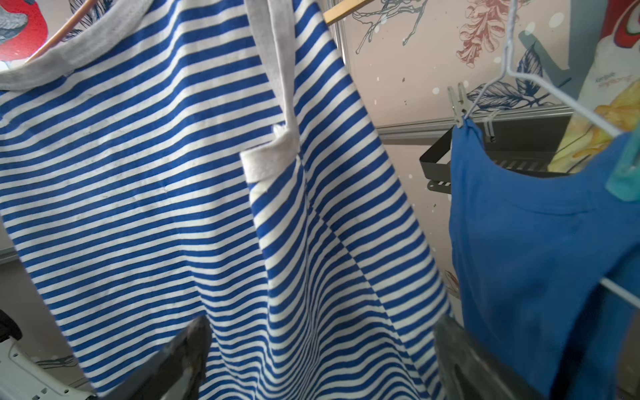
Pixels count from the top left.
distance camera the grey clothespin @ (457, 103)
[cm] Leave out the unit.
31.3
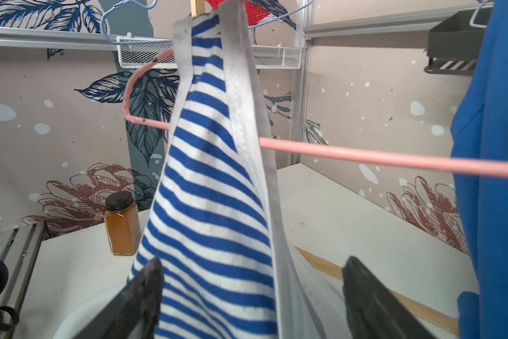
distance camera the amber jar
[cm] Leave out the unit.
41.2
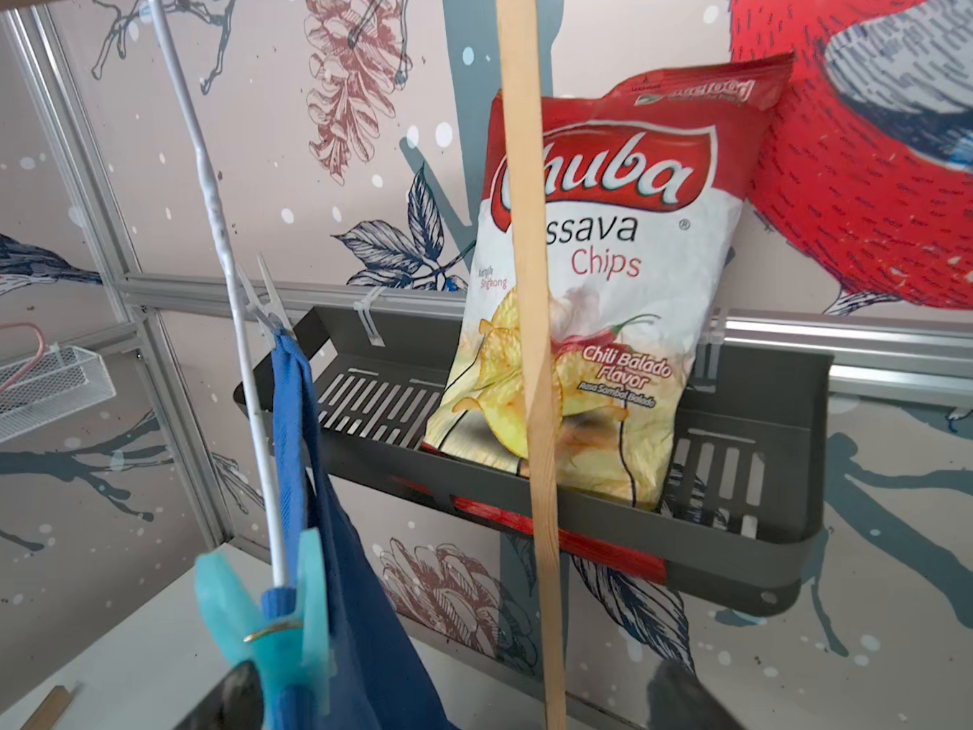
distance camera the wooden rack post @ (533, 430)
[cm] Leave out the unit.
20.9
